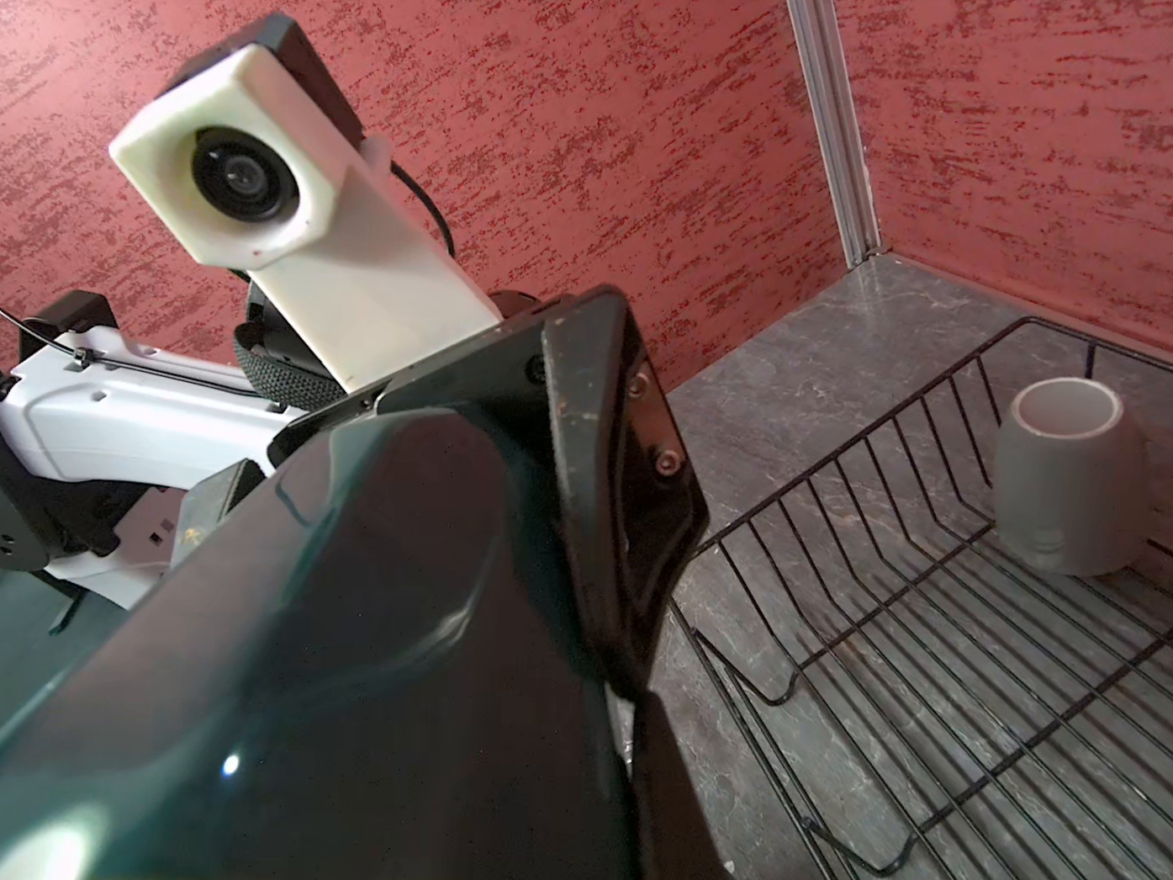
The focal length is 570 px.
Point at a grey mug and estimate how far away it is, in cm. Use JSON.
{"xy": [1068, 485], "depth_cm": 33.9}
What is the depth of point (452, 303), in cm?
16.2
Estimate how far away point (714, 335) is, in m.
0.820
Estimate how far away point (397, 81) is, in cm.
58.0
